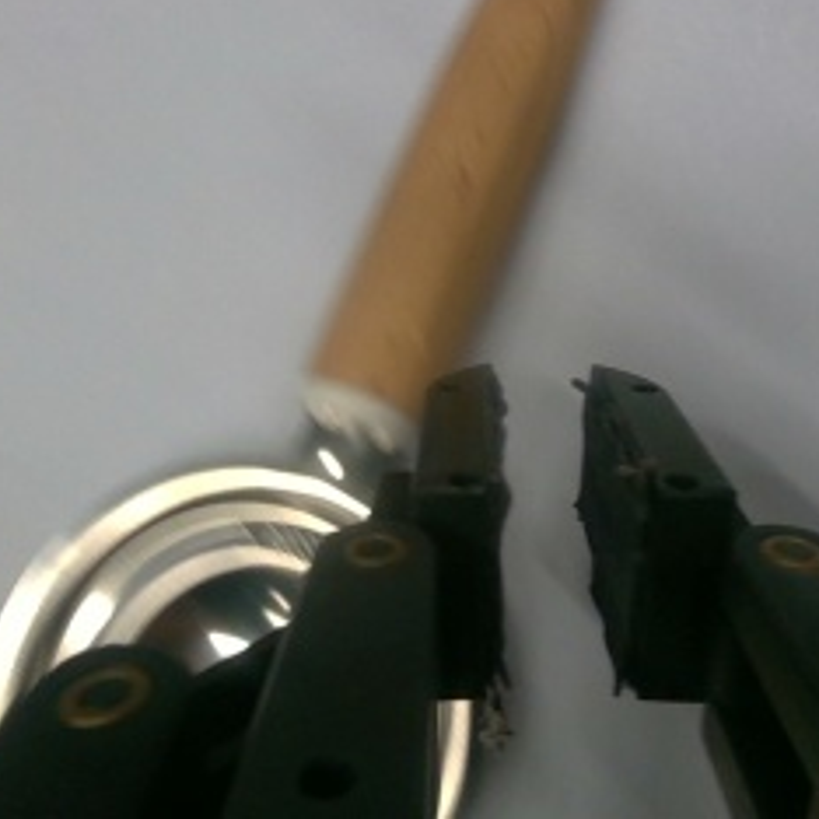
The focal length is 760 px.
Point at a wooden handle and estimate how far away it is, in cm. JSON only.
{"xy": [418, 292], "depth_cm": 13.6}
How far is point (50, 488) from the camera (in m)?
0.141
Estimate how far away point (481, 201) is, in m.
0.141
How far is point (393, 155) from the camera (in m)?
0.153
